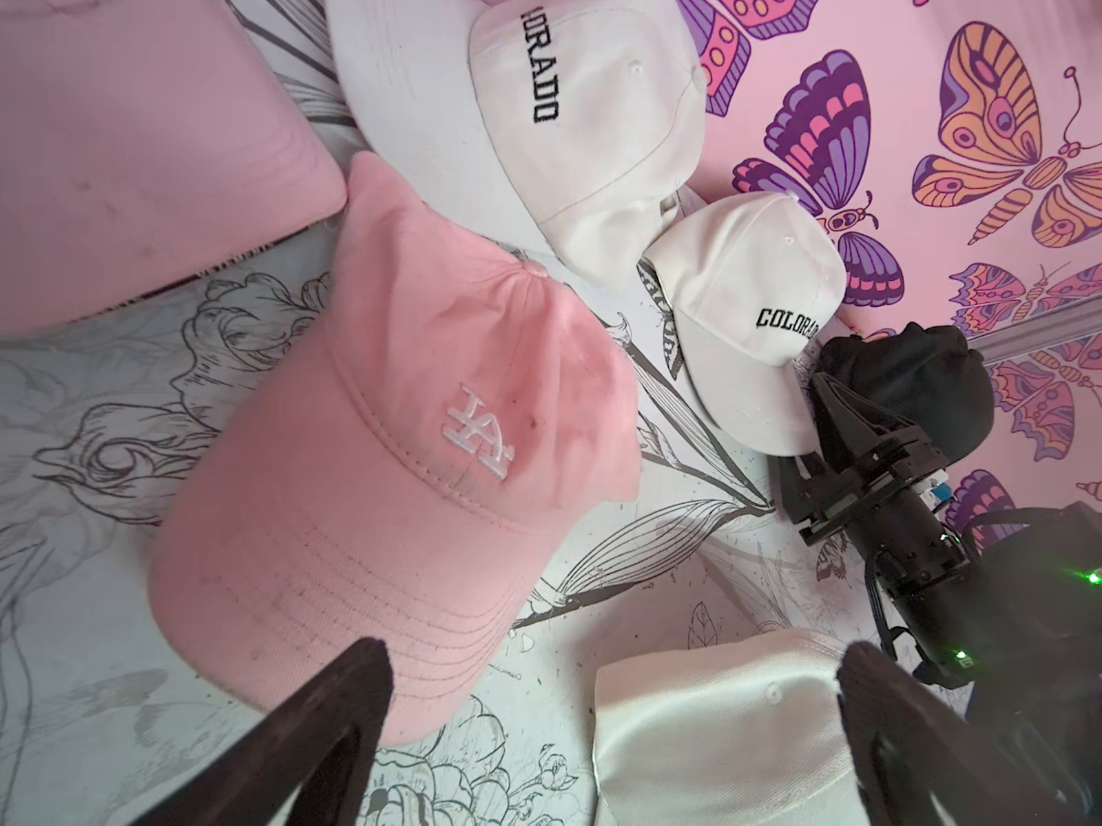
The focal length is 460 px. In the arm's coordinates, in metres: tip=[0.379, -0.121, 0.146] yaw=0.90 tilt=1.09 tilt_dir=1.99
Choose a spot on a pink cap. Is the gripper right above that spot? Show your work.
Pink cap: at (384, 497)
Going straight down, the gripper lands at: (430, 653)
Offset right in the picture ≈ -0.027 m
Offset up in the picture ≈ 0.046 m
Picture right, in the arm's axes = (cos(yaw), sin(yaw)) = (cos(0.90), sin(0.90)) = (0.622, 0.783)
Picture up, in the arm's axes = (-sin(yaw), cos(yaw)) = (-0.783, 0.622)
Move = offset right × picture right + offset up × picture up = -0.027 × (0.622, 0.783) + 0.046 × (-0.783, 0.622) = (-0.053, 0.007) m
Goal = tip + move = (0.379, -0.121) + (-0.053, 0.007) = (0.326, -0.114) m
Distance to move = √((-0.053)² + 0.007²) = 0.053 m
Lined up (within 0.02 m)? 0.053 ≥ 0.02, so no
